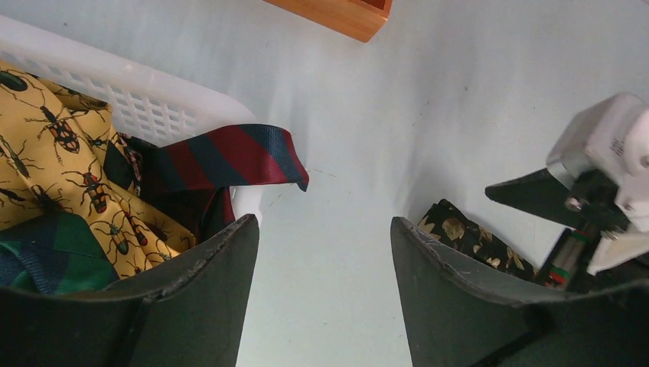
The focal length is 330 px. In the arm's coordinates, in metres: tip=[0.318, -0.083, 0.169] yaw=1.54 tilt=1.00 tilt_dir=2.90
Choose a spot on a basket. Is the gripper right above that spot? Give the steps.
Basket: pixel (167, 110)
Spot straight below the gripper: (270, 218)
Error right in the picture ≈ -0.076 m
Error up in the picture ≈ 0.068 m
Picture right, in the arm's axes = (cos(yaw), sin(yaw)) = (cos(1.54), sin(1.54)) = (0.031, 1.000)
Picture up, in the arm's axes = (-sin(yaw), cos(yaw)) = (-1.000, 0.031)
Move = error right × picture right + error up × picture up = -0.076 × (0.031, 1.000) + 0.068 × (-1.000, 0.031) = (-0.070, -0.074) m
Target = tip + move = (0.318, -0.083) + (-0.070, -0.074) = (0.248, -0.157) m
Distance to move = √((-0.070)² + (-0.074)²) = 0.102 m
Lined up (within 0.02 m)? 0.102 ≥ 0.02, so no
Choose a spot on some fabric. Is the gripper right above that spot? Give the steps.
Fabric: pixel (61, 141)
Spot straight below the gripper: (270, 218)
Error right in the picture ≈ -0.128 m
Error up in the picture ≈ 0.044 m
Picture right, in the arm's axes = (cos(yaw), sin(yaw)) = (cos(1.54), sin(1.54)) = (0.031, 1.000)
Picture up, in the arm's axes = (-sin(yaw), cos(yaw)) = (-1.000, 0.031)
Move = error right × picture right + error up × picture up = -0.128 × (0.031, 1.000) + 0.044 × (-1.000, 0.031) = (-0.048, -0.127) m
Target = tip + move = (0.318, -0.083) + (-0.048, -0.127) = (0.270, -0.210) m
Distance to move = √((-0.048)² + (-0.127)²) = 0.136 m
Lined up (within 0.02 m)? 0.136 ≥ 0.02, so no
